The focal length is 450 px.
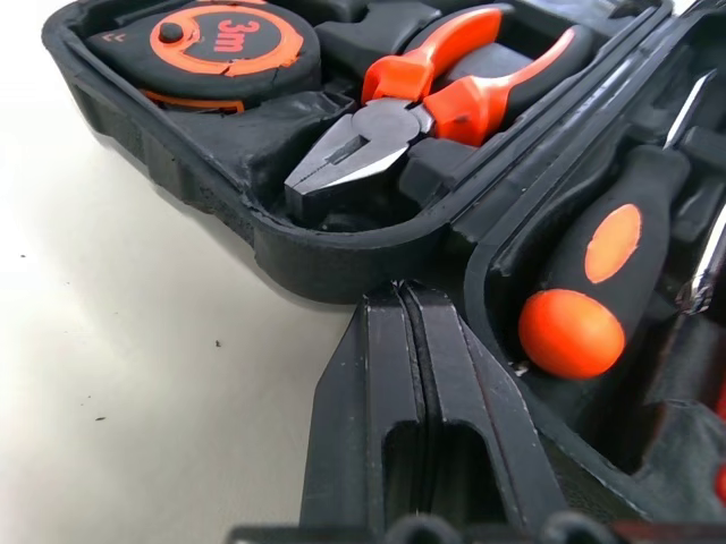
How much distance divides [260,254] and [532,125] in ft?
0.23

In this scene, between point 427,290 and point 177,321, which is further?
point 177,321

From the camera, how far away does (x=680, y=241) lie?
0.420ft

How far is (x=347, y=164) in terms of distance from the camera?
0.10m

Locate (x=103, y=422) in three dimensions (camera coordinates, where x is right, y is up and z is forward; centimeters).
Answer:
(-5.4, -3.1, 9.3)

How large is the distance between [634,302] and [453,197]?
0.05 meters

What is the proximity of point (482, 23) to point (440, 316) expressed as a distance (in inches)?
4.73

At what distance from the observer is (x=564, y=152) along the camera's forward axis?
0.10m

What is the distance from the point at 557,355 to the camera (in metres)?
0.09

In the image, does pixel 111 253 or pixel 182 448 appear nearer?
pixel 182 448

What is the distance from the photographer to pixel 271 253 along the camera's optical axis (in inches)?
3.45

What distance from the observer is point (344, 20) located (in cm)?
14.8

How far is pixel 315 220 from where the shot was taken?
96 millimetres

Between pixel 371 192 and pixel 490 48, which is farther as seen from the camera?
pixel 490 48

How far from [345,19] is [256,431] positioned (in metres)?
0.13

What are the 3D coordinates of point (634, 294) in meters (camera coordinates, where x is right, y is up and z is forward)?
(0.062, -0.004, 0.100)

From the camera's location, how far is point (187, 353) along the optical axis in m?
0.10

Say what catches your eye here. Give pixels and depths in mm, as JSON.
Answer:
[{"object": "tape measure", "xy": [217, 47], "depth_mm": 122}]
